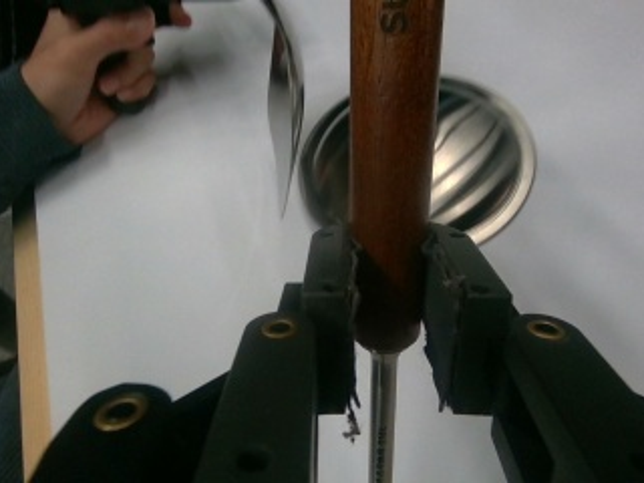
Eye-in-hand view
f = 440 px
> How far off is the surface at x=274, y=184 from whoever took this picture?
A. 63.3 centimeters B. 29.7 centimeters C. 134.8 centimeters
B
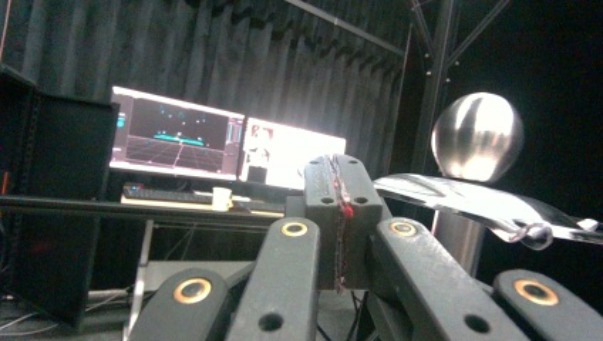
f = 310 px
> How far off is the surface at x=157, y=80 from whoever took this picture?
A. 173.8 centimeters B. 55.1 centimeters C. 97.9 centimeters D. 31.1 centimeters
A
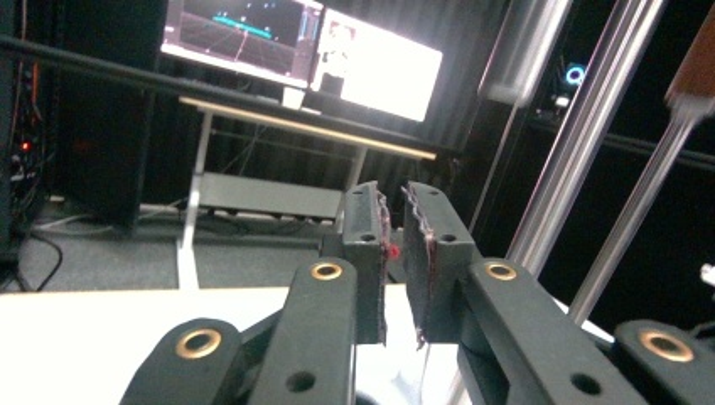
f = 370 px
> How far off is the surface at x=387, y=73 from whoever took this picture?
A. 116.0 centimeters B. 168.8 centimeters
B
